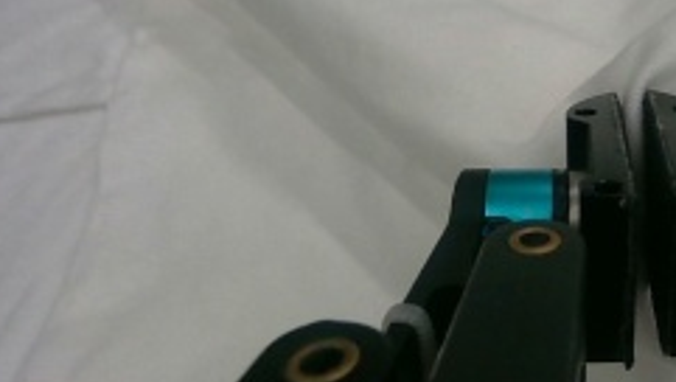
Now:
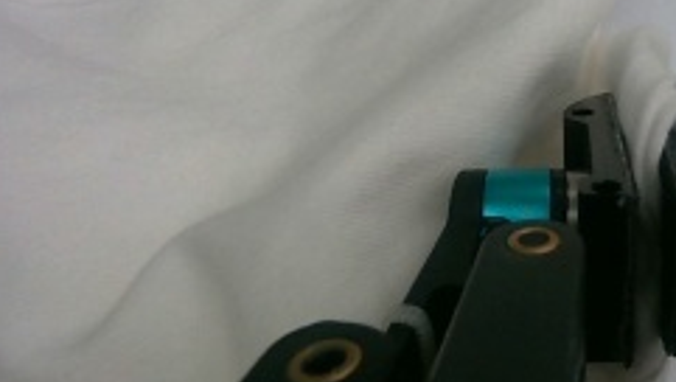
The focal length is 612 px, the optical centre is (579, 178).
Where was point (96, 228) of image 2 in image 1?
hidden
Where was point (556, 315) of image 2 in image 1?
on the gripper
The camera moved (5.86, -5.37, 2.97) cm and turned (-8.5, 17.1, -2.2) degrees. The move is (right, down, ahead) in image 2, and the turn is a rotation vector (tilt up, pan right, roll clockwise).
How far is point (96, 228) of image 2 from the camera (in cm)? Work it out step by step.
Same point in image 1: hidden, so can't triangulate
Estimated depth ≈ 10.9 cm
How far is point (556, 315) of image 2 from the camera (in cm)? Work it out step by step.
Same point in image 1: it moves with the camera, so can't triangulate
Estimated depth ≈ 6.2 cm
